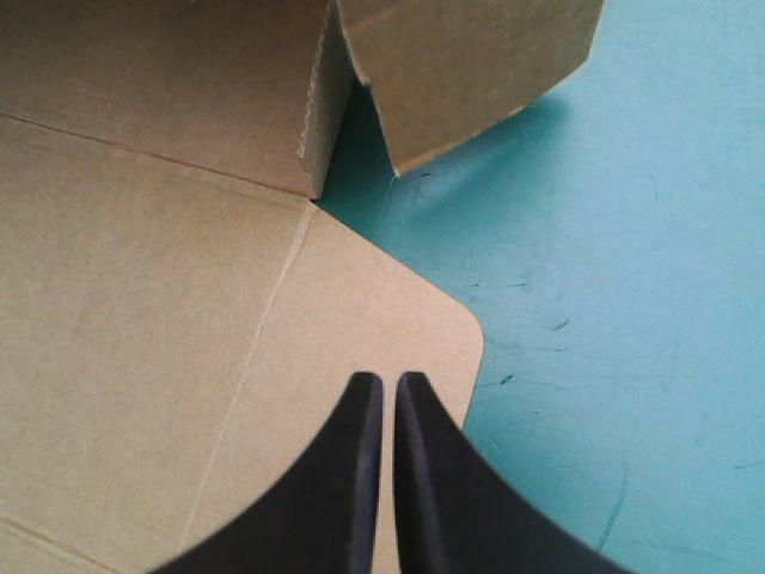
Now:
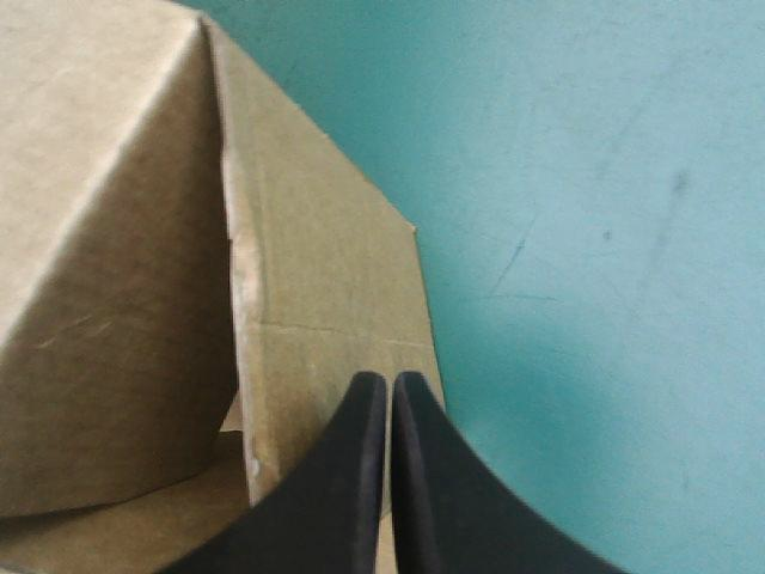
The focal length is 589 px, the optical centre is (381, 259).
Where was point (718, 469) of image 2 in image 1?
[682, 172]
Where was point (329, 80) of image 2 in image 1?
out of view
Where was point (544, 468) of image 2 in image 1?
[528, 202]
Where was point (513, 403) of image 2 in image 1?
[492, 154]
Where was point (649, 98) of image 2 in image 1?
out of view
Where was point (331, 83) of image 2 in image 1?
out of view
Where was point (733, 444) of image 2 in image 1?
[691, 149]
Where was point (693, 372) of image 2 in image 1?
[647, 99]
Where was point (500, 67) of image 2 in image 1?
out of view
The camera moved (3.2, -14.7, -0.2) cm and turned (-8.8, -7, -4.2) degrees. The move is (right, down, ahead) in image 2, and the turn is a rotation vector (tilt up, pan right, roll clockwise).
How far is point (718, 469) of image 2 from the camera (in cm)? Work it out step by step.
Match in image 1: (682, 172)
Lens distortion: small
Corrected for the turn = (682, 172) rotated by (8.8, 7, 4.2) degrees = (802, 94)
Shift in y = 94 - 469 = -375 px
Pixels from centre = 94 - 259 = -165 px
Depth = (focal length · move down - pixels from centre · move ahead) / shift = (589 · (-14.7) - (-165) · (-0.2)) / (-375) = (-8658.3 - 33) / (-375) = -8691.3 / (-375) = 23.2 cm
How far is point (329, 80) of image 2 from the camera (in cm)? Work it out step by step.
Match in image 1: out of view, so can't triangulate
Estimated depth ≈ 29.9 cm
